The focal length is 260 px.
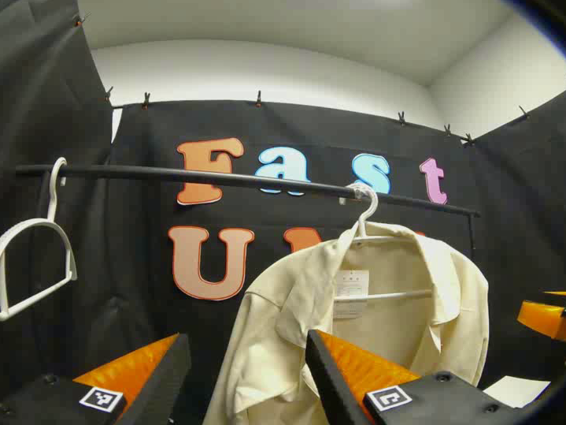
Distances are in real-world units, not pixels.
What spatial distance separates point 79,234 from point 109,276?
21.9 centimetres

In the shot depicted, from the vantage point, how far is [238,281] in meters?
0.836

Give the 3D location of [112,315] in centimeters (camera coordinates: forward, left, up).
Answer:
(68.0, 59.8, -42.3)

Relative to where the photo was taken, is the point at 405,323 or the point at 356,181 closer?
the point at 405,323

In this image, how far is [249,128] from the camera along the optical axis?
104.0cm

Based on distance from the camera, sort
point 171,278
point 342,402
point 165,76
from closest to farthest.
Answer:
point 342,402
point 171,278
point 165,76

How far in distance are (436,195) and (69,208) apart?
140.5cm

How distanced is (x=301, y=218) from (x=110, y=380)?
34.25 inches

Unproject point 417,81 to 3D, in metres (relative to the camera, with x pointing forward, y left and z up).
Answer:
(2.284, -1.654, 1.735)

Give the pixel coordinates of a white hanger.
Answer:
(367, 210)

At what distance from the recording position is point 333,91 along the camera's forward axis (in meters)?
1.902

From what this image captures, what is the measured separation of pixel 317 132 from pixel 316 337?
1091 millimetres

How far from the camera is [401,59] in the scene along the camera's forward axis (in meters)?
2.007

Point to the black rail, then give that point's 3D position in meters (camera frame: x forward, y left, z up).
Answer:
[217,179], at (0.293, 0.078, 0.046)

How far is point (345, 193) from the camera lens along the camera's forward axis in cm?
36.4

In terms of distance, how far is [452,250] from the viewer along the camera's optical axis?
334 millimetres

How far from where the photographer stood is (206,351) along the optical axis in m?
0.799

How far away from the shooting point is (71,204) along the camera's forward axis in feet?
1.925

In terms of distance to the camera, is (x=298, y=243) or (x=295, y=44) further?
(x=295, y=44)
